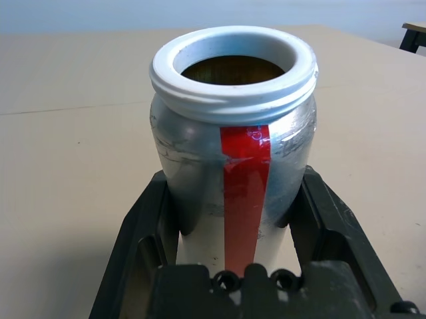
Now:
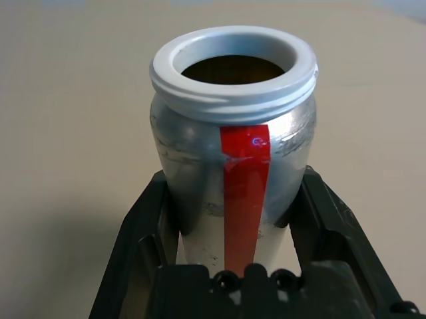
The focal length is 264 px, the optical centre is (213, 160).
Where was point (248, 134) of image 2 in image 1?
moved
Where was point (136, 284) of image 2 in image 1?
on the gripper
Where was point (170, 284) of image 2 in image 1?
on the gripper
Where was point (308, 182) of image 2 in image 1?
on the gripper
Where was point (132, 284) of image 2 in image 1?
on the gripper
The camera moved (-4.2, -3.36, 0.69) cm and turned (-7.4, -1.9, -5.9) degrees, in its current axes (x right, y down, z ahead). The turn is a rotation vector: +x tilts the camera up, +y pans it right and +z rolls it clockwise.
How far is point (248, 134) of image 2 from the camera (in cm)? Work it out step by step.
Match in image 1: it moved, so can't triangulate
Estimated depth ≈ 6.6 cm
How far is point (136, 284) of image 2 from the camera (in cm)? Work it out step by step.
Match in image 1: it moves with the camera, so can't triangulate
Estimated depth ≈ 7.1 cm
